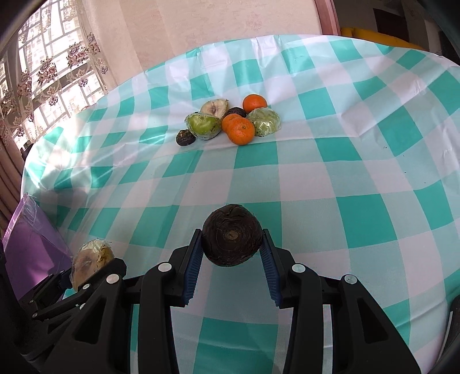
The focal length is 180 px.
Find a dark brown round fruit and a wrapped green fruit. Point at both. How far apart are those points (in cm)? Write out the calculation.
Dark brown round fruit: pixel (232, 235), depth ≈ 11.0 cm
Wrapped green fruit: pixel (203, 125), depth ≈ 26.8 cm
Difference in the image plane ≈ 14.1 cm
Depth difference = 26.8 − 11.0 = 15.8 cm
Total distance = √(difference in the image plane² + depth difference²) = √(14.1² + 15.8²) = 21.2 cm
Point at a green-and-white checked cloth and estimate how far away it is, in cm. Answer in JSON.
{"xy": [330, 186], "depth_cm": 16.7}
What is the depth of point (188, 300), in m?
0.07
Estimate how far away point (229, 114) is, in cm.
27.8
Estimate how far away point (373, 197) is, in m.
0.14
